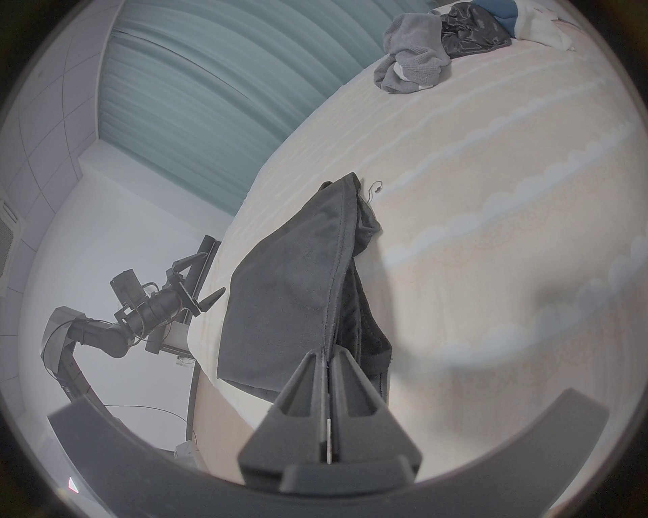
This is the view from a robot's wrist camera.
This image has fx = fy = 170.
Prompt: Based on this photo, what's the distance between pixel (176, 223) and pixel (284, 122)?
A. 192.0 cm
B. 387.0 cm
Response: A. 192.0 cm

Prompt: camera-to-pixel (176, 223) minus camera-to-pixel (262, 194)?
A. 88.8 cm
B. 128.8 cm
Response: B. 128.8 cm

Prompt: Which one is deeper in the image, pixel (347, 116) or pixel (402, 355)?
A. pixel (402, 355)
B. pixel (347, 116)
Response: B. pixel (347, 116)

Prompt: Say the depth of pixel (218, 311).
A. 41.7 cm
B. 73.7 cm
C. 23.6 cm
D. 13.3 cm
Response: A. 41.7 cm

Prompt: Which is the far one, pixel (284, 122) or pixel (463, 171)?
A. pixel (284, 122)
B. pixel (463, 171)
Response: A. pixel (284, 122)

